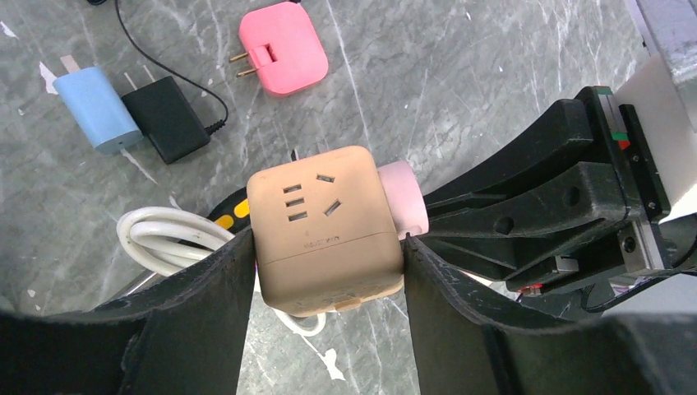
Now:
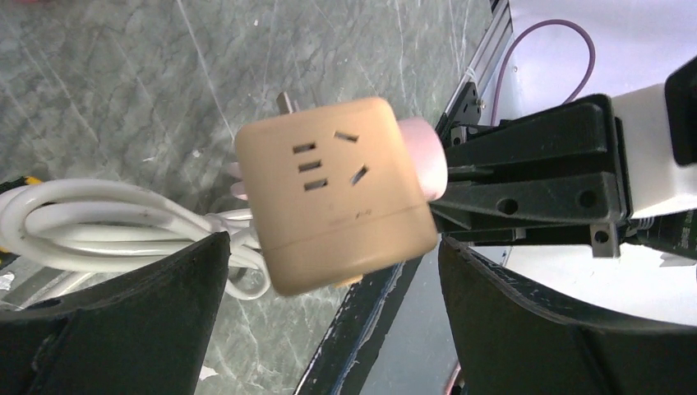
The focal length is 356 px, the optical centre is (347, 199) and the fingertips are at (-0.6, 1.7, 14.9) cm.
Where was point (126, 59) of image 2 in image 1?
[320, 128]
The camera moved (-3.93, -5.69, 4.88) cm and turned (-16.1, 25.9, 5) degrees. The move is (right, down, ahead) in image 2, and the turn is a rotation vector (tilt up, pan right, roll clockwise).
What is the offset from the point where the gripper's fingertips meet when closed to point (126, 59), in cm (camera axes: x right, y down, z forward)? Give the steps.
In image 1: (320, 128)
Lens distortion: small
Corrected for the turn = (320, 128) rotated by (16.1, -25.9, -5) degrees = (110, 2)
Shift in y = 2 - 59 = -57 px
Pixels from centre = 2 - 199 = -197 px
Depth = (focal length · move down - pixels from centre · move ahead) / shift = (356 · (-5.69) - (-197) · 4.88) / (-57) = (-2025.64 - (-961.36)) / (-57) = -1064.28 / (-57) = 18.7 cm
Right of the camera ≈ -11.7 cm
Down from the camera ≈ -7.5 cm
Offset = (right, down, depth) - fingertips = (-11.7, -7.5, 18.7) - (-0.6, 1.7, 14.9) = (-11.1, -9.2, 3.8) cm
Between the fingers? no
